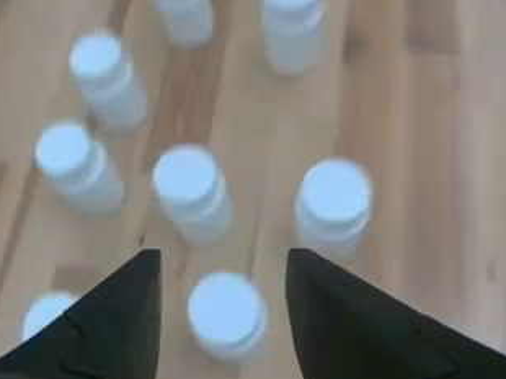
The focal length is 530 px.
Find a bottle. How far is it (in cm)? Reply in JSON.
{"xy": [98, 59], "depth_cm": 34.5}
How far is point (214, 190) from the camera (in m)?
0.30
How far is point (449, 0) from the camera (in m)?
0.39
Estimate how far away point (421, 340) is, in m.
0.07
